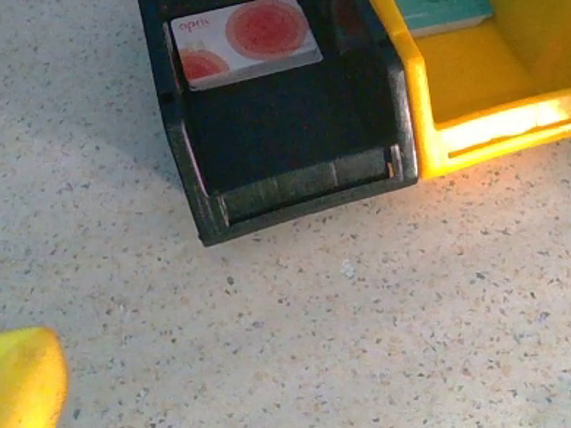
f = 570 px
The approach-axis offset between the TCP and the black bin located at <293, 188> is 185 mm.
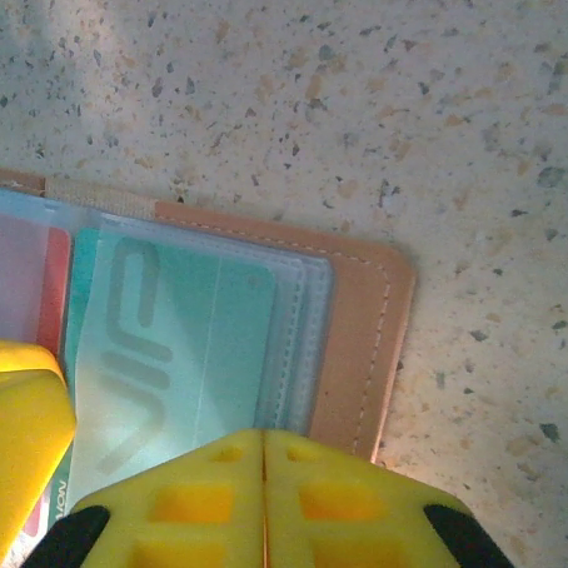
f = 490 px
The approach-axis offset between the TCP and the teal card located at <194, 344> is 19 mm.
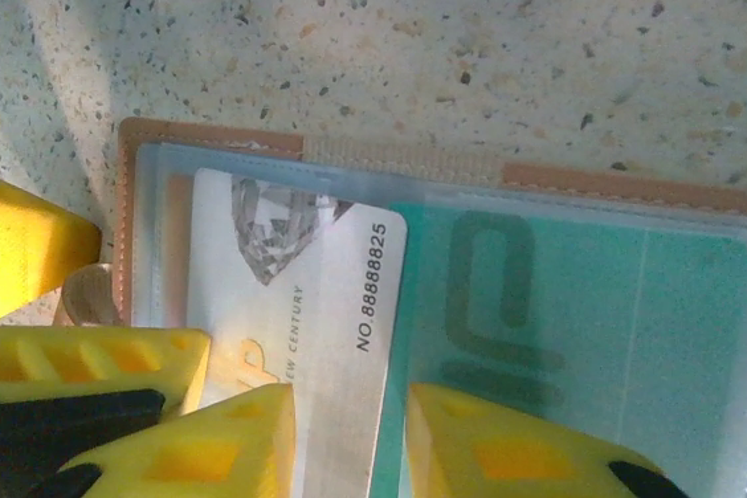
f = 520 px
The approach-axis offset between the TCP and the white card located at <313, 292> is 18 mm.
